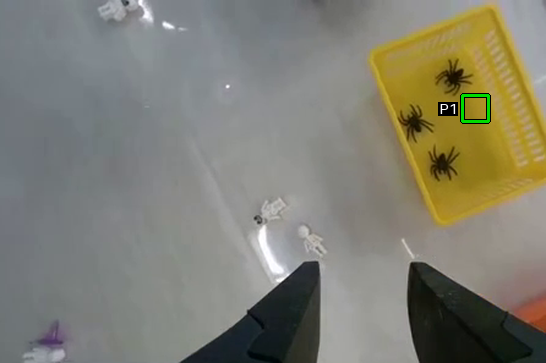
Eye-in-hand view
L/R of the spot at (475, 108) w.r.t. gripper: right
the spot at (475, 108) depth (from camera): 369 millimetres
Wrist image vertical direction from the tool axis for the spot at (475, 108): up
